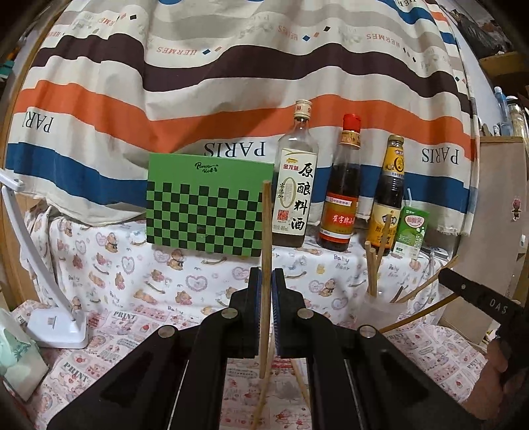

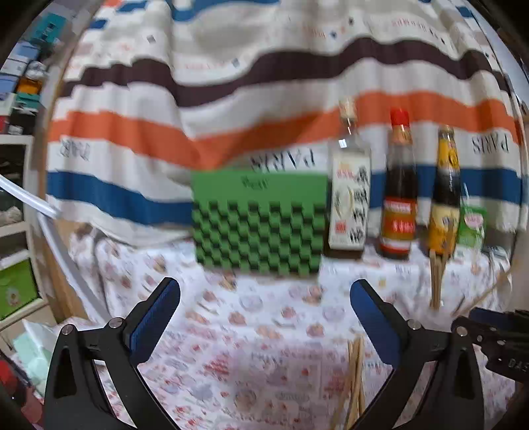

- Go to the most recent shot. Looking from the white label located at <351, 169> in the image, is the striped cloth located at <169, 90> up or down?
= up
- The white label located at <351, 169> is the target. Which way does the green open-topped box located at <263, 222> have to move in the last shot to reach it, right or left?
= right
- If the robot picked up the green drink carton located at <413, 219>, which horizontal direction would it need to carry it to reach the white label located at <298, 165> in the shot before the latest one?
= left
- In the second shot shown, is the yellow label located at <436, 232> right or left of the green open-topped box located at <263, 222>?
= right
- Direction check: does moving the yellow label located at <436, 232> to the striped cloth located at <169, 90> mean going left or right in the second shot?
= left
